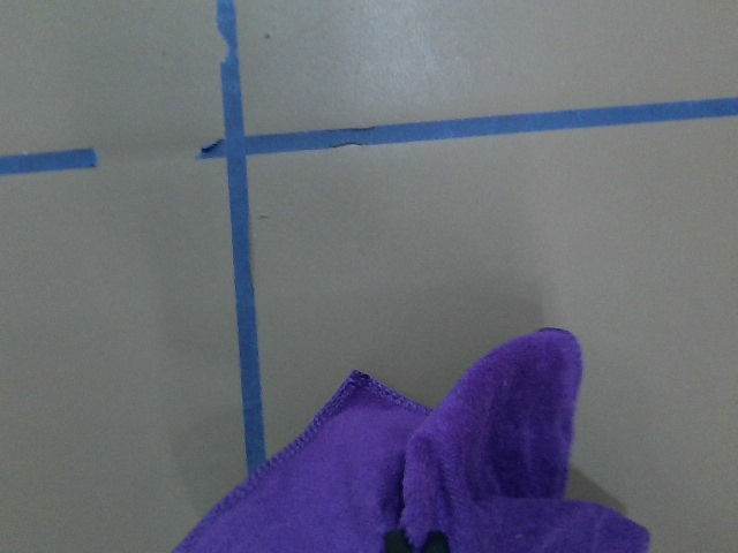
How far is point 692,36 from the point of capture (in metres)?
0.308

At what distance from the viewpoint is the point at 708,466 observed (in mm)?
291

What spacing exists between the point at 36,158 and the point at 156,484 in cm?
19.1

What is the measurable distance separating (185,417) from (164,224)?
0.348ft

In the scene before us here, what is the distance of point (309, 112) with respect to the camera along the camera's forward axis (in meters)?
0.300

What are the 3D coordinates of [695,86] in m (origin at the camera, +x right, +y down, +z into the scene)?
(0.187, -0.108, 0.305)

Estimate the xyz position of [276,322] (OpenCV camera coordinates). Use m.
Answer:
(-0.052, 0.026, 0.292)

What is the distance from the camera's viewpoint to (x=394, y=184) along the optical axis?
0.980ft

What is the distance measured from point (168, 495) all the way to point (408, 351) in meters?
0.150

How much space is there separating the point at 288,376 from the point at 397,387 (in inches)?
2.33

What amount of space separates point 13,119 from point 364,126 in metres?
0.197

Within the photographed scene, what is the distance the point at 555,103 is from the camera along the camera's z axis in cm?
30.3

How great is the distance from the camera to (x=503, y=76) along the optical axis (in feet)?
0.997

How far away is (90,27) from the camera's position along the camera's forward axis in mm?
301

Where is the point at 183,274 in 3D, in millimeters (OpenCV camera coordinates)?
(-102, 0, 292)

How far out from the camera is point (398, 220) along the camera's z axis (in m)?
0.297

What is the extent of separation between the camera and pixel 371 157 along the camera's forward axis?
29.9 centimetres

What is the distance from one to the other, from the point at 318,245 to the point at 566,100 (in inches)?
6.43
